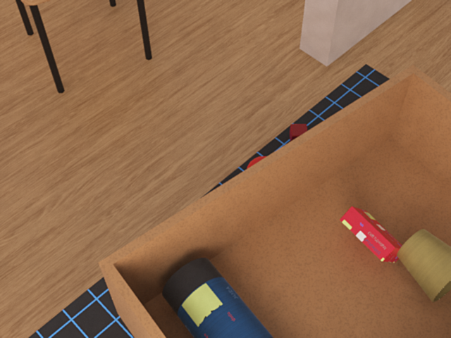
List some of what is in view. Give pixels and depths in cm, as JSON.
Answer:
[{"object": "box", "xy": [372, 234], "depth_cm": 94.9}]

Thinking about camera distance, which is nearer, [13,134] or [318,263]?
[318,263]

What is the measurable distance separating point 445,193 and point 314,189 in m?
0.23

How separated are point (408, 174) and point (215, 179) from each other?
114.5 cm

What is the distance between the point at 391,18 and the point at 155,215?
4.513 feet

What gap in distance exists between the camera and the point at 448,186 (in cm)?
108.3

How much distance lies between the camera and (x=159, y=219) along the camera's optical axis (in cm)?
209.3

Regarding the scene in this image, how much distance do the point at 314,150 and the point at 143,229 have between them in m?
1.20

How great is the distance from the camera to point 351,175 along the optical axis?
3.605ft

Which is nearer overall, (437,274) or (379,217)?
(437,274)

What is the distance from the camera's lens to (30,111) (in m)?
2.38

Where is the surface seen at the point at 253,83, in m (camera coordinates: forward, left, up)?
(2.456, -0.110, 0.340)

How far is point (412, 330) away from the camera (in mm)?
931

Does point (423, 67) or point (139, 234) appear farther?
point (423, 67)

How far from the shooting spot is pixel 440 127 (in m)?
1.03

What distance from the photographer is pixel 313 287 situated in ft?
3.19

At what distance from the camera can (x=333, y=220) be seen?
1.05 meters

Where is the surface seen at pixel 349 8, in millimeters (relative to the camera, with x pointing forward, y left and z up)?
(2336, -467, 605)
